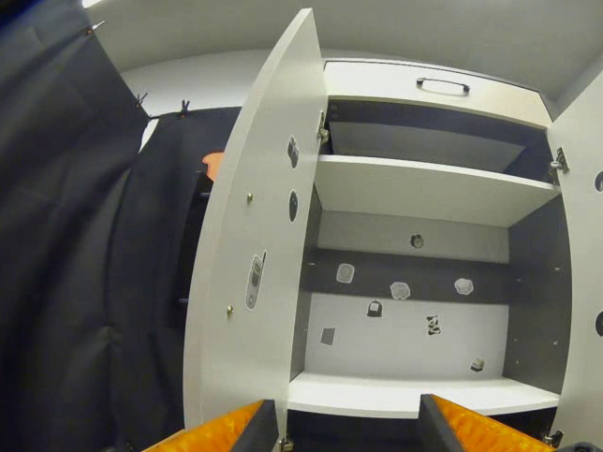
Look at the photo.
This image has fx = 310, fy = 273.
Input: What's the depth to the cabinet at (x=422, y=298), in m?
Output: 0.665 meters.
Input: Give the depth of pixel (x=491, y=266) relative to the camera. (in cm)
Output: 66.2 centimeters.
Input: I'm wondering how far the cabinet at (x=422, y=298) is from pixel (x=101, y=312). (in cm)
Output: 109.9 centimeters.
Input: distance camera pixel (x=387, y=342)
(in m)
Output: 0.645 meters.
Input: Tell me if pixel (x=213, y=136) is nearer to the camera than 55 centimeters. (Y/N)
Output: N.
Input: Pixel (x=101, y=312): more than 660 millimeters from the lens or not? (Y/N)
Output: Y.
